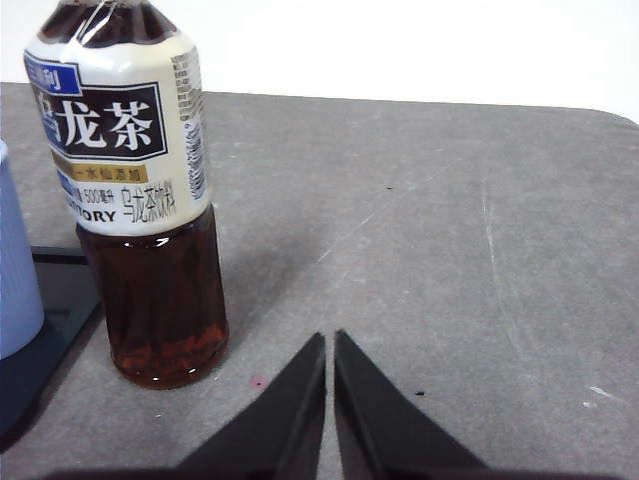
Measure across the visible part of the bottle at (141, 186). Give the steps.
Physical size ≈ 5.6 cm
Endpoints: (70, 207), (203, 169)
Size in pixels = √((203 − 70)² + (207 − 169)²) = 138 px
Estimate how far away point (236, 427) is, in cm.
7.7
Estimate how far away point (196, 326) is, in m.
0.233
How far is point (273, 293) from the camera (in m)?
0.312
